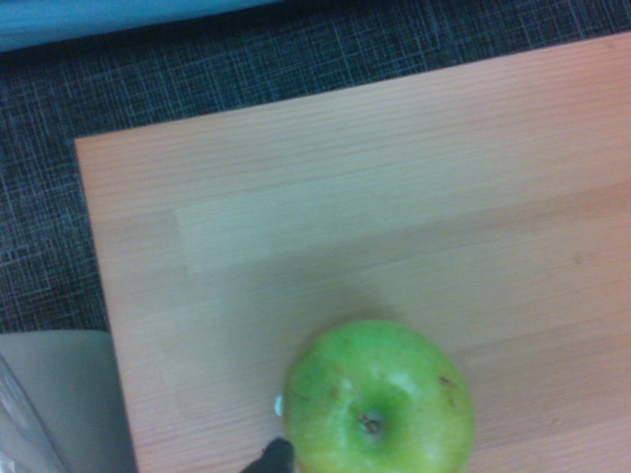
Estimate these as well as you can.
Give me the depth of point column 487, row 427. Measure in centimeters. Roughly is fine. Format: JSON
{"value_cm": 24}
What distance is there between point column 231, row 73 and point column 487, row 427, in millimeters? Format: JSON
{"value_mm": 659}
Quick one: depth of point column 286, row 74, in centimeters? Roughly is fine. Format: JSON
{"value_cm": 81}
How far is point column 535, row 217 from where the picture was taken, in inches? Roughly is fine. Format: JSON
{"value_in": 10}
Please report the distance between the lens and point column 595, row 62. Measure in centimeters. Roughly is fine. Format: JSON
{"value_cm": 27}
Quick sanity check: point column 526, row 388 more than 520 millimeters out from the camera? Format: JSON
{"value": false}
